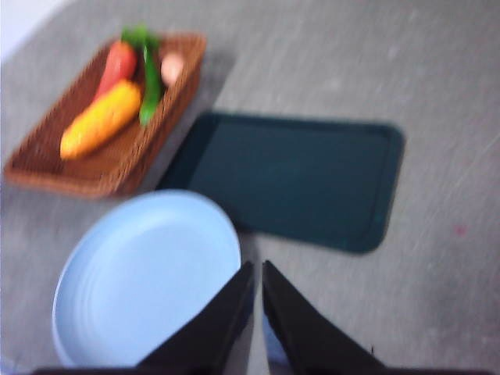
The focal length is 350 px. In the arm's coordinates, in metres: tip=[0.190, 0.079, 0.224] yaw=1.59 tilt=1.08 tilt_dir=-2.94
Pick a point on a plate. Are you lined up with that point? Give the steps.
Plate: pixel (149, 274)
Going straight down, the gripper lands: below the picture
Offset right in the picture ≈ -0.179 m
Offset up in the picture ≈ 0.105 m
Picture right, in the arm's axes = (cos(yaw), sin(yaw)) = (cos(1.59), sin(1.59)) = (-0.019, 1.000)
Picture up, in the arm's axes = (-sin(yaw), cos(yaw)) = (-1.000, -0.019)
Move = offset right × picture right + offset up × picture up = -0.179 × (-0.019, 1.000) + 0.105 × (-1.000, -0.019) = (-0.102, -0.181) m
New position = tip + move = (0.190, 0.079) + (-0.102, -0.181) = (0.088, -0.102) m
Length of the move = √((-0.102)² + (-0.181)²) = 0.208 m
Lined up (within 0.02 m)? 0.208 ≥ 0.02, so no
